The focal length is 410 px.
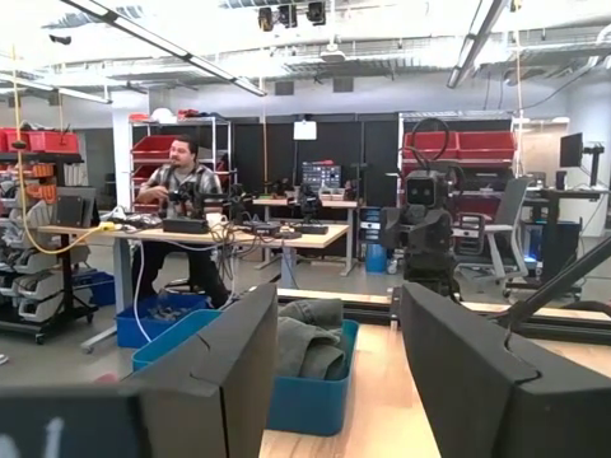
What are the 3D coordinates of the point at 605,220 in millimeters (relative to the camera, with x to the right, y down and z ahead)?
(2612, -72, 3571)

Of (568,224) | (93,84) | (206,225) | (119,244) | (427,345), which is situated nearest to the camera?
(427,345)

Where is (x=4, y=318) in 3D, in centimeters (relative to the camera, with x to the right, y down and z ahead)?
(-201.2, 59.9, 271.1)

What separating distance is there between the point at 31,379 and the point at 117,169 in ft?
10.512

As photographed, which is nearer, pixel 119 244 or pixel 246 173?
pixel 119 244

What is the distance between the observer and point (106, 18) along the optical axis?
3.472 meters

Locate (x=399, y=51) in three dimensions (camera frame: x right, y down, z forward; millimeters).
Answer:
(1013, -1925, 4474)

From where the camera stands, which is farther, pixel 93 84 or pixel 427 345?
pixel 93 84

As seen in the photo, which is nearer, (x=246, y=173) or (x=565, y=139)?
(x=565, y=139)

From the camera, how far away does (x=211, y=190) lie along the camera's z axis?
300.7 centimetres

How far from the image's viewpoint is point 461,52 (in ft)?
14.200

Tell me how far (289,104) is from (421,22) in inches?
68.78

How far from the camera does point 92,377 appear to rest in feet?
7.421

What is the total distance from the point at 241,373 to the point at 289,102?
5175 millimetres

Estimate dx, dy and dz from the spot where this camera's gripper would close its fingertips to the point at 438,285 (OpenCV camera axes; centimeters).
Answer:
(22.3, 7.9, 61.3)

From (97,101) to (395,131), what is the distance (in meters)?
3.651

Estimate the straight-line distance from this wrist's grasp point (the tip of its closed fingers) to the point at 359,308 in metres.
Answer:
0.722

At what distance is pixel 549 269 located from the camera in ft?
11.705

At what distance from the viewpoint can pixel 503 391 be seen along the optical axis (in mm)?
61

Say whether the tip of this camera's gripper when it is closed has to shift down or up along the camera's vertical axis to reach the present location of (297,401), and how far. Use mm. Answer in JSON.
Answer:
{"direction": "down", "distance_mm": 159}

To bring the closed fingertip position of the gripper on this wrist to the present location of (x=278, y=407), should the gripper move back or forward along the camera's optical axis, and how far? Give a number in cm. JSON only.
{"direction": "forward", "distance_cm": 32.4}

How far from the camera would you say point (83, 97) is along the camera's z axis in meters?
5.042

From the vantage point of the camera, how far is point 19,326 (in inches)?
104.54

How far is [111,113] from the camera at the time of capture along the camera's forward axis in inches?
200.86

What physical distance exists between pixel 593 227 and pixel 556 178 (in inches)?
22.10

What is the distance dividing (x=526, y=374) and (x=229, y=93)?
5.425 metres

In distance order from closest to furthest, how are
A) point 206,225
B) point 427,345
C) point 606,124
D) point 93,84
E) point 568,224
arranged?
point 427,345 → point 206,225 → point 568,224 → point 606,124 → point 93,84
